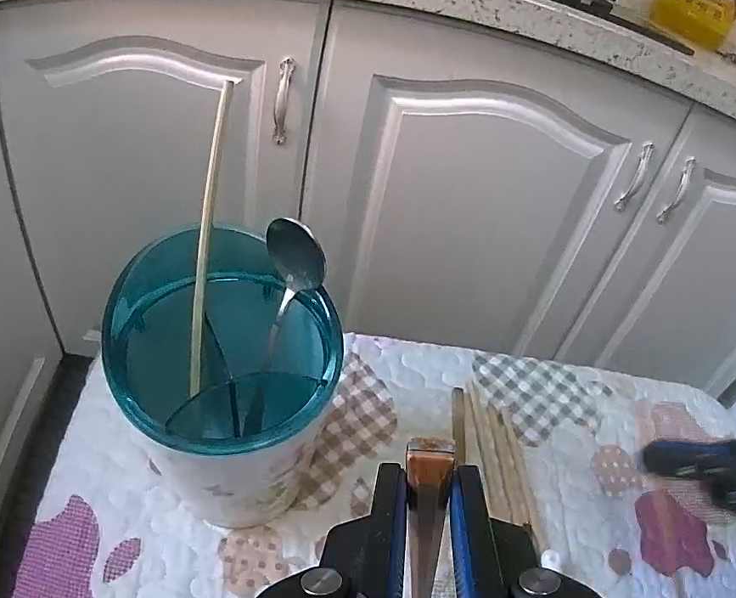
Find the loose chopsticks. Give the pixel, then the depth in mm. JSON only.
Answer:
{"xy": [500, 458], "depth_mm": 360}

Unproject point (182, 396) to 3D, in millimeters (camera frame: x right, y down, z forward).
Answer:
(-95, 47, 252)

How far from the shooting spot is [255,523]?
0.294 m

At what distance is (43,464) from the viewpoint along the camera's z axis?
757 mm

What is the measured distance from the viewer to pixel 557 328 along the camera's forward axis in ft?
2.688

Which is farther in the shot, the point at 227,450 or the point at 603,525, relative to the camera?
the point at 603,525

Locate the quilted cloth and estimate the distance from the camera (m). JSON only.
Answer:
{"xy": [602, 432], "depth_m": 0.393}

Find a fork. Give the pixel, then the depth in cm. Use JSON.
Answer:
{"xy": [428, 534], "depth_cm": 11.7}

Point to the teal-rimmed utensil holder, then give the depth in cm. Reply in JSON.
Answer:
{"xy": [228, 398], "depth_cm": 26.0}

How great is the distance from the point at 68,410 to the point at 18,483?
0.172m

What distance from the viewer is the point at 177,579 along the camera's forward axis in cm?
26.5

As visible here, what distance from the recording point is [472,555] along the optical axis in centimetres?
8.3

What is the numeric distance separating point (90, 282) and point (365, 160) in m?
0.499

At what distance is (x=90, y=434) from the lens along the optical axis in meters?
0.326

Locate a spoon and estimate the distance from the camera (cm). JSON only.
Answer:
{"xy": [296, 262], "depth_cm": 27.4}

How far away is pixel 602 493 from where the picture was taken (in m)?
0.350

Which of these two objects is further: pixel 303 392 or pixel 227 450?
pixel 303 392

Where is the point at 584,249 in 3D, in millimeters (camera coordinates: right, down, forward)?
(308, -77, 704)

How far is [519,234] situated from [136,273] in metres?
0.552

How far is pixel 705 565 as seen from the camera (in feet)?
1.001

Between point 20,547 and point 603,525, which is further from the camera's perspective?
point 20,547

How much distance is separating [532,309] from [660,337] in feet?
0.862
